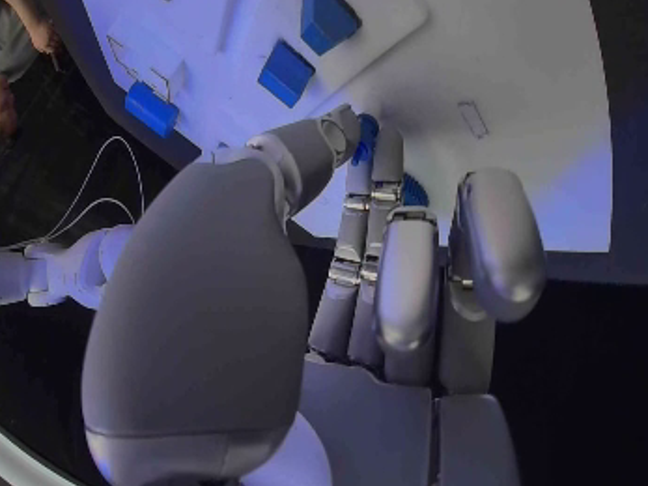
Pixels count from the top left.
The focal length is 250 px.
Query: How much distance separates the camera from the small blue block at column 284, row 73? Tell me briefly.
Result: Around 4.3 inches.
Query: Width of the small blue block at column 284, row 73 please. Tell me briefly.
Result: Something like 0.8 inches.
